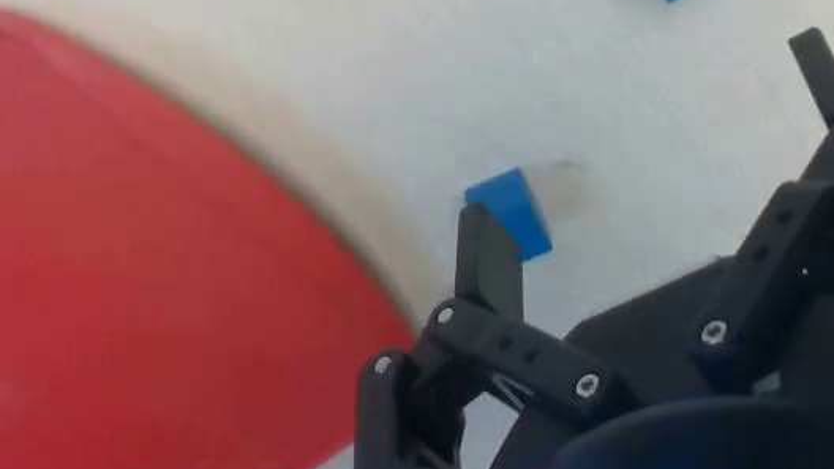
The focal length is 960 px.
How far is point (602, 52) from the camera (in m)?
0.41
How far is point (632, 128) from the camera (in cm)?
42.7
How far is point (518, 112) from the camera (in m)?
0.42
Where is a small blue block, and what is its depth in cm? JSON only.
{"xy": [507, 196], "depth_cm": 41.7}
